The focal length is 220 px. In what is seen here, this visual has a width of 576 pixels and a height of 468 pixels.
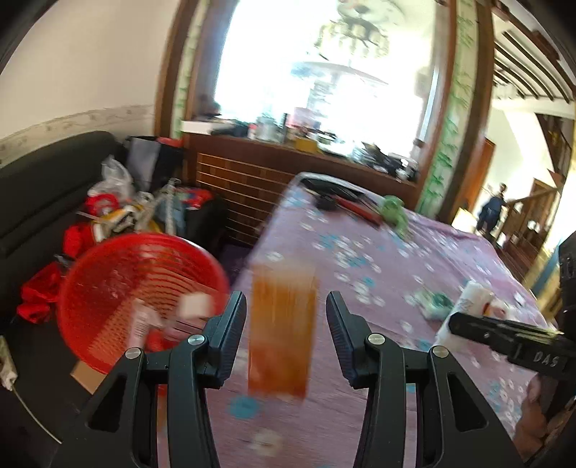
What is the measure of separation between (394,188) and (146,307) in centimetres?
98.1

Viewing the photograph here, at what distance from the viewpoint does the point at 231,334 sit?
87 millimetres

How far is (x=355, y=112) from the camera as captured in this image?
3.030 ft

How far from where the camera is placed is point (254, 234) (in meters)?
1.15

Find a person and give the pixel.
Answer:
(491, 212)

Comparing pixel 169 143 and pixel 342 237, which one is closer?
pixel 342 237

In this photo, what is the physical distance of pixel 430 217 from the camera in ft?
3.49

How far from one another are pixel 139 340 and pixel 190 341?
0.818 ft

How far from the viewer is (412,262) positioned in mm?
436

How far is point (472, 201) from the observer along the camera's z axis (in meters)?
3.35

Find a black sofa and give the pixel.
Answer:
[43,202]

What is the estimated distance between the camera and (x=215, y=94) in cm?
105.9

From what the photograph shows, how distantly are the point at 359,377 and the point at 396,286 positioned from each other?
0.34 metres

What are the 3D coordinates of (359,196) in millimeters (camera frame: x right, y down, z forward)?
(236, -142, 687)

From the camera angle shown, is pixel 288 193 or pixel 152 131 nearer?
pixel 288 193

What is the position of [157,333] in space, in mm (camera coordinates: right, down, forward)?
(-180, 131, 251)

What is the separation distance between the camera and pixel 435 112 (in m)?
0.72

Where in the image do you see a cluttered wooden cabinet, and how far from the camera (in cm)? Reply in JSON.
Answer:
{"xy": [252, 173], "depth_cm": 99.7}

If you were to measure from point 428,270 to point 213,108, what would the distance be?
4.325ft

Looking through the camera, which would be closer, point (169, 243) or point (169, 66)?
point (169, 243)
